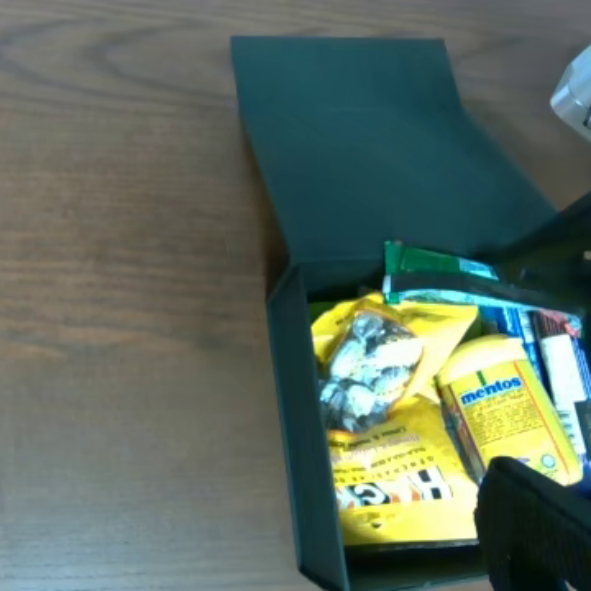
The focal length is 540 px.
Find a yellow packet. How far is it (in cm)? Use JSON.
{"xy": [406, 486], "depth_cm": 30.4}
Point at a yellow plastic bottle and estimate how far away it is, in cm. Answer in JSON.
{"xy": [493, 393], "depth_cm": 31.0}
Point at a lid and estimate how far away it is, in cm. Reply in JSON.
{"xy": [383, 166], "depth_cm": 39.0}
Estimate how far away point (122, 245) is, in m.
0.391
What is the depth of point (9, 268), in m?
0.374
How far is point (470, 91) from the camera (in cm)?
48.1
